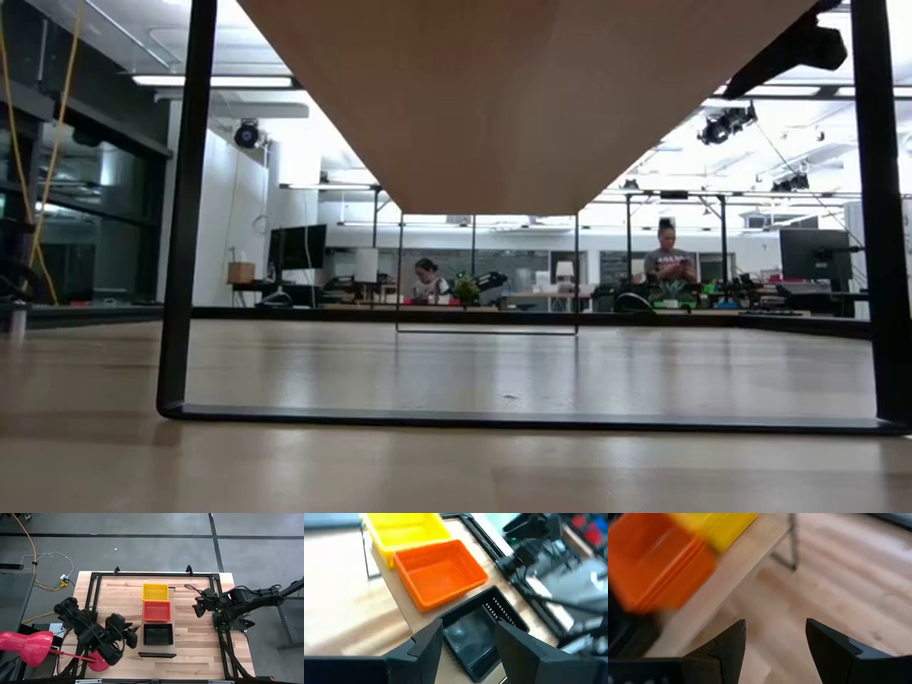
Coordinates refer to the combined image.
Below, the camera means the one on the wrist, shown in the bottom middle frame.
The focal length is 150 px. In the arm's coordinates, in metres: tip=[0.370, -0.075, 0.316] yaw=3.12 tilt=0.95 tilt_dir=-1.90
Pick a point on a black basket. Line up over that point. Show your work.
Black basket: pixel (477, 633)
Spot straight below the gripper: (408, 672)
Error right in the picture ≈ 0.115 m
Error up in the picture ≈ 0.066 m
Picture right, in the arm's axes = (cos(yaw), sin(yaw)) = (cos(3.12), sin(3.12)) = (-1.000, 0.022)
Picture up, in the arm's axes = (-sin(yaw), cos(yaw)) = (-0.022, -1.000)
Move = error right × picture right + error up × picture up = 0.115 × (-1.000, 0.022) + 0.066 × (-0.022, -1.000) = (-0.116, -0.063) m
Target = tip + move = (0.370, -0.075) + (-0.116, -0.063) = (0.254, -0.138) m
Length of the move = √((-0.116)² + (-0.063)²) = 0.132 m
Lined up already (within 0.02 m)? 0.132 ≥ 0.02, so no
